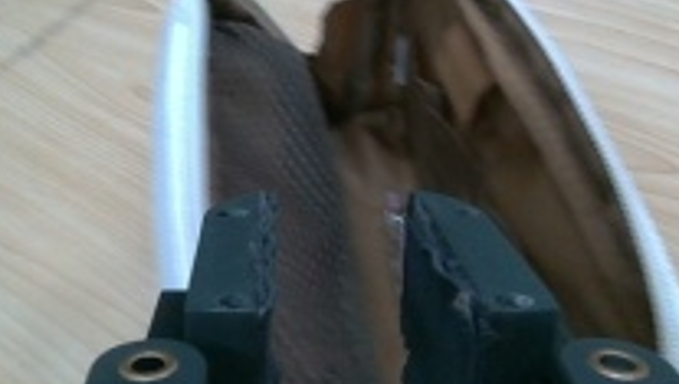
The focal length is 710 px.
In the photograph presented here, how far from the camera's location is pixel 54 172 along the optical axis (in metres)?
0.324

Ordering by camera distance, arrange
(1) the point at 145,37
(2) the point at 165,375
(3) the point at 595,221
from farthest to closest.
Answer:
(1) the point at 145,37, (3) the point at 595,221, (2) the point at 165,375

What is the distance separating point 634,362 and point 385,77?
0.202 m

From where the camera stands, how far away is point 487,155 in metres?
0.192

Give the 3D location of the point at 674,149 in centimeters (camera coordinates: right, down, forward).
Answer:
(12.5, -1.6, 27.9)

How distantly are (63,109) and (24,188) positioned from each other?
5.2 centimetres

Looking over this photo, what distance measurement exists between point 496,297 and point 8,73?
0.373m

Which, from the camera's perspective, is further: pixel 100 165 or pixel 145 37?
pixel 145 37

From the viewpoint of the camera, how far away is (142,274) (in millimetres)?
278

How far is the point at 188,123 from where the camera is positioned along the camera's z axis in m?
0.170

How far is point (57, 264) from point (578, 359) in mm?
259

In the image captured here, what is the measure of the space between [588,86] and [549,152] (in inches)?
6.12

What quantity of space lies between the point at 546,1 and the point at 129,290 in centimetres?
23.2

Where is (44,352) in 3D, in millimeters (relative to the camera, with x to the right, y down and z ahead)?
(-113, 61, 261)

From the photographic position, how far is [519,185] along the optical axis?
180 millimetres

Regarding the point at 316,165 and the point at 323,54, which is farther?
the point at 323,54

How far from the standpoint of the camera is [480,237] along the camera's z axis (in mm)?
93

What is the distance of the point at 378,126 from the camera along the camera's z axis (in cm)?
28.2

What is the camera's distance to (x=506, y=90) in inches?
7.08

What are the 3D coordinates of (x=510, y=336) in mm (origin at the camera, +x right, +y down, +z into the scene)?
(18, 15, 76)

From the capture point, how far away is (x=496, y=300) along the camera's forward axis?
0.257 feet

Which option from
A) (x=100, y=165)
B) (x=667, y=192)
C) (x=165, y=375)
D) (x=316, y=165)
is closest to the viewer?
(x=165, y=375)

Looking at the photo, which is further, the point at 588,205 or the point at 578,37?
the point at 578,37
